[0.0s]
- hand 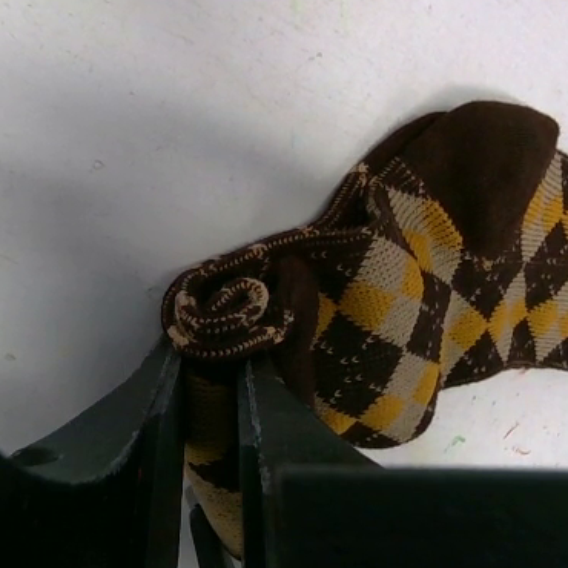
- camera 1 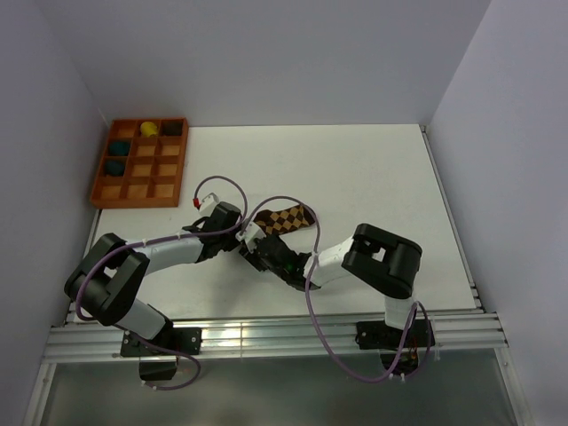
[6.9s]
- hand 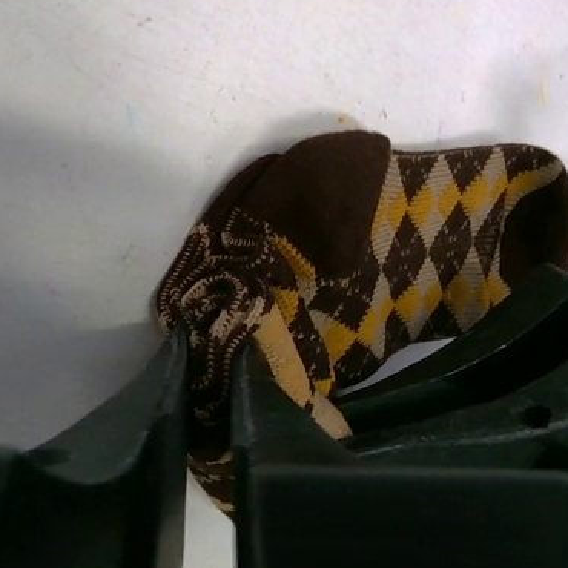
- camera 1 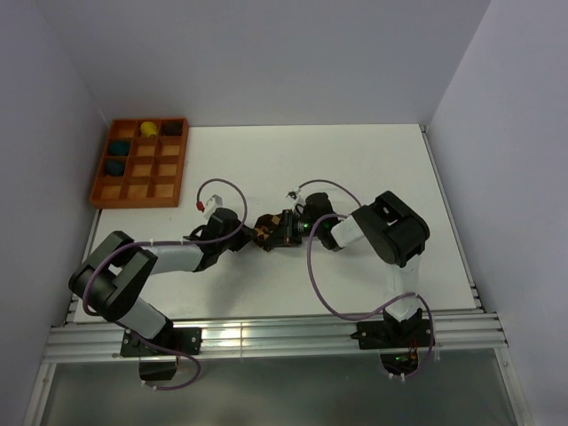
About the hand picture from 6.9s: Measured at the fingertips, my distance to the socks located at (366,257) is 6.9 cm.
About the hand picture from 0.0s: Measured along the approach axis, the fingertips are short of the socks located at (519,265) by 4.7 cm.
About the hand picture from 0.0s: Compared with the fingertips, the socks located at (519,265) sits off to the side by 9.6 cm to the right.
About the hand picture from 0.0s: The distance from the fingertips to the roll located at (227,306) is 1.5 cm.
